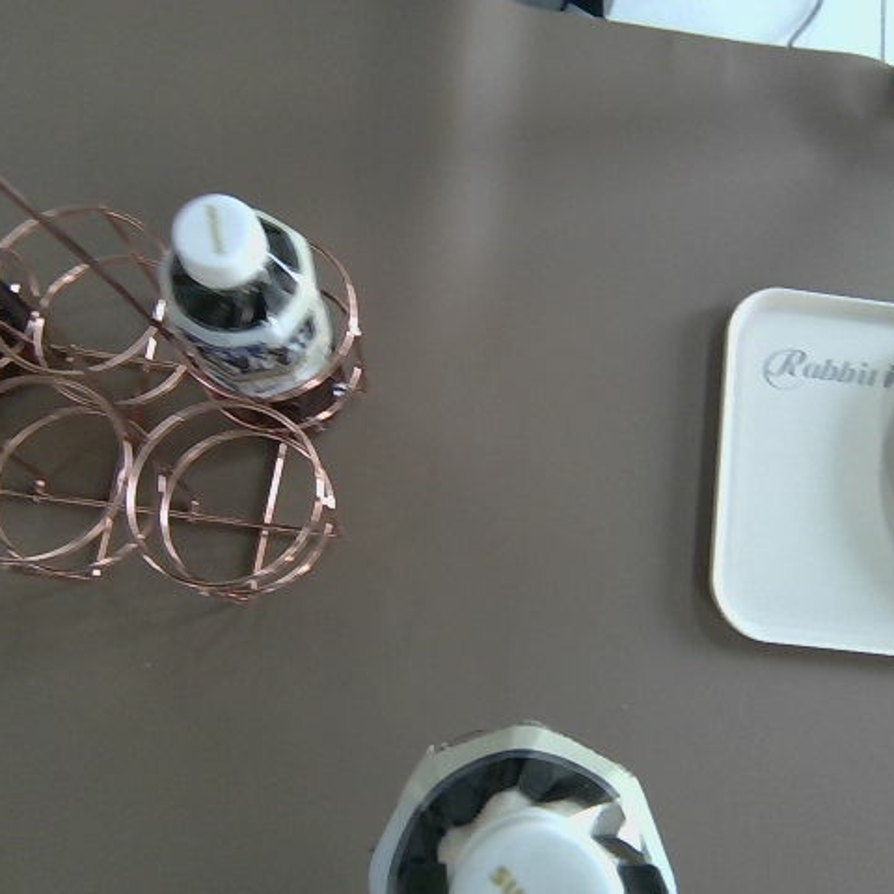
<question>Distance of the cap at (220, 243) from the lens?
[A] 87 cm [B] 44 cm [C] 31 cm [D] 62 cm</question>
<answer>[C] 31 cm</answer>
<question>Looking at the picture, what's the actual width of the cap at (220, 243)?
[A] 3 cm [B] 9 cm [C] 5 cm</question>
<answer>[A] 3 cm</answer>
